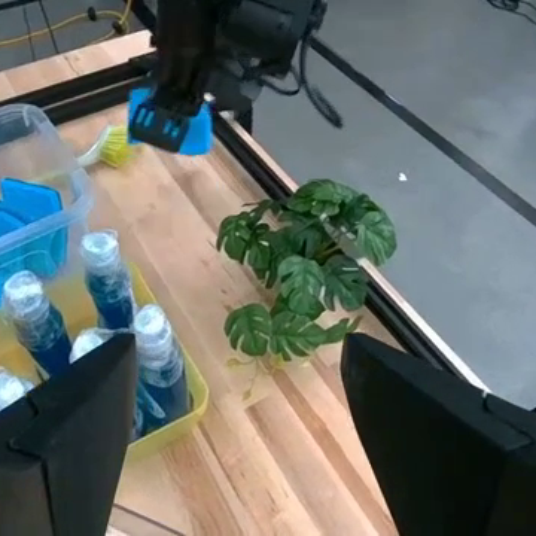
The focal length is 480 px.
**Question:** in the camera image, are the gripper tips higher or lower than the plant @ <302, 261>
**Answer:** lower

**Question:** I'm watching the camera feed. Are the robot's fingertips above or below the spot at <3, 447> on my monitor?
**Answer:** above

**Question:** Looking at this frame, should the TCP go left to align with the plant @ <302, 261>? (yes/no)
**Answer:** no

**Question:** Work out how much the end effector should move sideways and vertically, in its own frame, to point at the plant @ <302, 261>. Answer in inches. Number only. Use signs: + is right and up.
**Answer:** [3.3, -3.8]

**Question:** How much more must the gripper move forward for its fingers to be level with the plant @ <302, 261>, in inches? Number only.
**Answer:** 13.1

